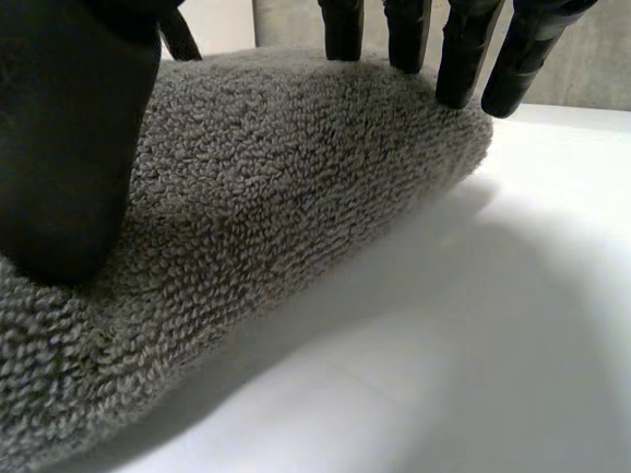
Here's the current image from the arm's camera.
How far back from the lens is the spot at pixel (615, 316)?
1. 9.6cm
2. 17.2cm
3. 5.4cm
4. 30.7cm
2

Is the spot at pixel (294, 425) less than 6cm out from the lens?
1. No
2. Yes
1

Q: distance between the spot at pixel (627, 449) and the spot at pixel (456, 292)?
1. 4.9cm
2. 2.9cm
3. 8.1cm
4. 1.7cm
3

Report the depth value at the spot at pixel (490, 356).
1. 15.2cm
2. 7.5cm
1

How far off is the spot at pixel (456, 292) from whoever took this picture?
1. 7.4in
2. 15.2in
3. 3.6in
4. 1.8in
1

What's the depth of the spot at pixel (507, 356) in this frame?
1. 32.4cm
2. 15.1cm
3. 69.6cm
2

